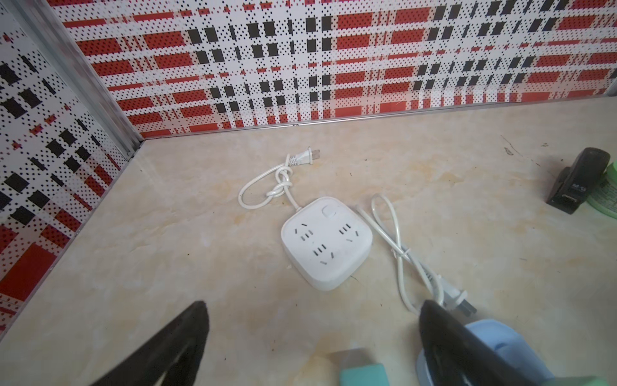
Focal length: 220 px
How far ahead of the fingertips is the white socket cube, measured along the gripper's pointing direction?
Answer:
About 0.15 meters.
Would the tool's pointing direction hit within 0.05 meters of the white socket cube?
Answer:
Nope.
